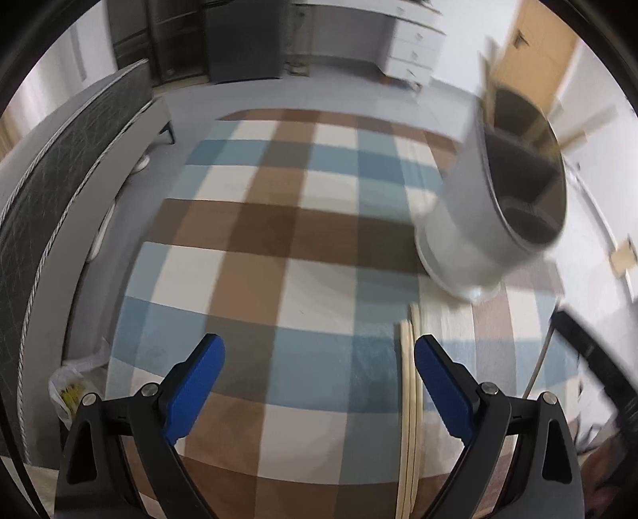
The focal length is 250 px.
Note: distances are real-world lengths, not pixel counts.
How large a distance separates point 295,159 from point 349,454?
1.057 ft

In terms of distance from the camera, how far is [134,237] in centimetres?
61.6

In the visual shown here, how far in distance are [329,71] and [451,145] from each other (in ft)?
5.218

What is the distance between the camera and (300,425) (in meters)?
0.160

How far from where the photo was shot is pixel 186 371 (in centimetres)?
7.7

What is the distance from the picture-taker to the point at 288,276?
0.216m

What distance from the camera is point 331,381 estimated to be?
0.582 feet

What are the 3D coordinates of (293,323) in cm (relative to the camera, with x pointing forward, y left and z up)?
(19.7, 2.0, -4.2)

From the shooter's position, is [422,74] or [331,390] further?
[422,74]

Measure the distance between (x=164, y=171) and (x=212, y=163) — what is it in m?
0.703

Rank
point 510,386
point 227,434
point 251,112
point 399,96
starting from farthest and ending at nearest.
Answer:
point 399,96 → point 251,112 → point 510,386 → point 227,434

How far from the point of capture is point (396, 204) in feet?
0.879

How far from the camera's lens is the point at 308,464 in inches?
5.71

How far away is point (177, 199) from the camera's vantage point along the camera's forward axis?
250 mm

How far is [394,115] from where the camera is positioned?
1.084 meters

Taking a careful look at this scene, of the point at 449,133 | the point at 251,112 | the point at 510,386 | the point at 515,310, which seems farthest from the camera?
the point at 449,133

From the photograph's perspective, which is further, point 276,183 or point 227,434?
point 276,183

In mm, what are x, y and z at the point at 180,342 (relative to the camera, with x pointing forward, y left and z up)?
(179, 117, -60)

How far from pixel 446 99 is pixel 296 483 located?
7.421ft

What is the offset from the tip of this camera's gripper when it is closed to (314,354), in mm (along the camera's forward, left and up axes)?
(56, 2, -30)

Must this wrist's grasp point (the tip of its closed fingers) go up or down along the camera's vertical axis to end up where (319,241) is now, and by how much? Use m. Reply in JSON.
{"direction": "up", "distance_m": 0.064}

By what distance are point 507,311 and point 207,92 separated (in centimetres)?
173.4

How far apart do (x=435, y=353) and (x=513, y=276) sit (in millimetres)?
249

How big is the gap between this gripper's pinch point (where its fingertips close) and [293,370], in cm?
6.7

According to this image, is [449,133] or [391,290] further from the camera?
[449,133]

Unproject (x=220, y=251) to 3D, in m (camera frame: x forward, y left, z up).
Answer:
(0.222, 0.093, 0.020)

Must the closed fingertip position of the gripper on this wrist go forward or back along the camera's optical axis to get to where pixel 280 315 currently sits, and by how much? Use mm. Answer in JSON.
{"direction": "forward", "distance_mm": 69}
